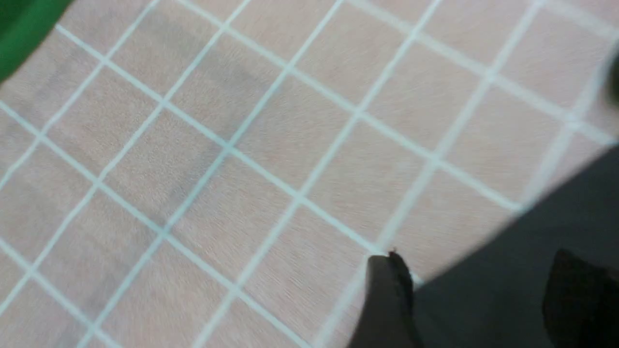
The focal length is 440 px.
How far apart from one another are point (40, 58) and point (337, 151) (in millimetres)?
155

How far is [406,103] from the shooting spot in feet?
0.63

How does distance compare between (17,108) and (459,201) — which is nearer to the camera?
(459,201)

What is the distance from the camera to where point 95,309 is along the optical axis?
0.595 ft

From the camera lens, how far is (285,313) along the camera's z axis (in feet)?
0.57

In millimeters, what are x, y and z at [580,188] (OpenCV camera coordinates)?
(106, 4, 173)

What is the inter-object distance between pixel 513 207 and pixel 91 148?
18.5 centimetres

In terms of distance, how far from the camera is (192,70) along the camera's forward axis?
0.21 metres

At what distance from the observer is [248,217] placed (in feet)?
0.61

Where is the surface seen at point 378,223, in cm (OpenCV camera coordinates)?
(2.8, 1.8, 17.9)

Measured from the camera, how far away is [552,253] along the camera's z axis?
0.17 meters

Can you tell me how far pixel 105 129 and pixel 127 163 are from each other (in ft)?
0.07

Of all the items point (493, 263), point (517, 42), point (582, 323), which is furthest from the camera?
point (517, 42)

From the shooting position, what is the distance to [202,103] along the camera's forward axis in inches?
7.94

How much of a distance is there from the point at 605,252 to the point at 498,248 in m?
0.04

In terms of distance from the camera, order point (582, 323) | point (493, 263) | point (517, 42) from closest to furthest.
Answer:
1. point (582, 323)
2. point (493, 263)
3. point (517, 42)

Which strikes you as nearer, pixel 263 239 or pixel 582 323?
pixel 582 323

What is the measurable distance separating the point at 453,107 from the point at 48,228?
18.5 centimetres

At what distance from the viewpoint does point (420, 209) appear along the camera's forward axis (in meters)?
0.18

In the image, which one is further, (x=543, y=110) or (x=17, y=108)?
(x=17, y=108)

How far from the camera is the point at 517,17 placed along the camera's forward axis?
0.20 m

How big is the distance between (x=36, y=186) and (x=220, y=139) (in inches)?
3.40

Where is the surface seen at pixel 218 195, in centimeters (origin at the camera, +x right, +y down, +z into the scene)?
(-4.0, 0.7, 18.9)
